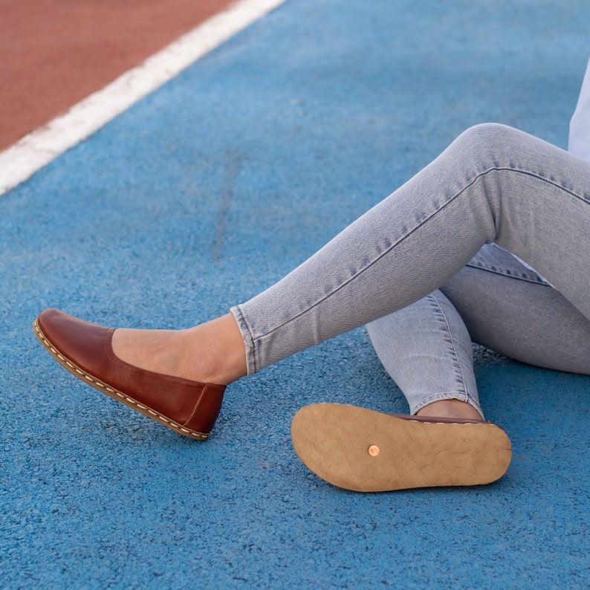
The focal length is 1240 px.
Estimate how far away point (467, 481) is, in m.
1.421
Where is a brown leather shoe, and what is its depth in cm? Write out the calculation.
Pixel: (397, 448)
Edges: (293, 441), (510, 458)
Size in pixels = √((510 - 293)² + (458 - 441)²) = 218 px
Real size ≈ 24.5 cm
Depth = focal length × real size / size in pixels = 1240 × 24.5 / 218 = 139.4 cm
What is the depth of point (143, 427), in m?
1.554
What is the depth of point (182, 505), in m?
1.413
